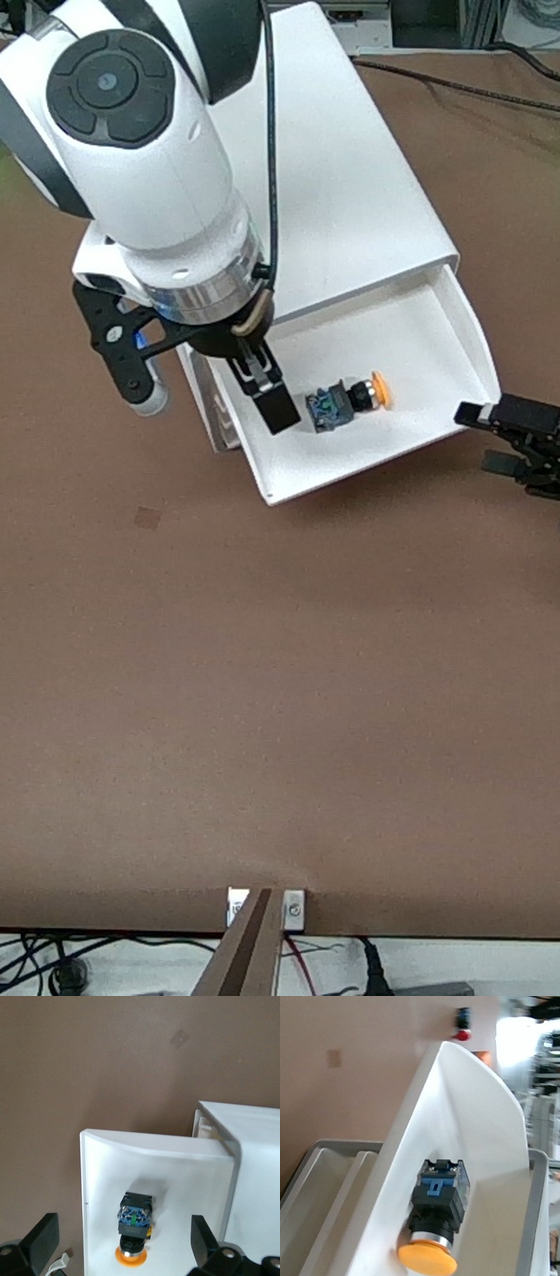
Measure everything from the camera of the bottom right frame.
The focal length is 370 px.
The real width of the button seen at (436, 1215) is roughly 3.7 cm.
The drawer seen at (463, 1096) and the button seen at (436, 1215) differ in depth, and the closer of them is the button.
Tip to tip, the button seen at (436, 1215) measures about 8.5 cm.
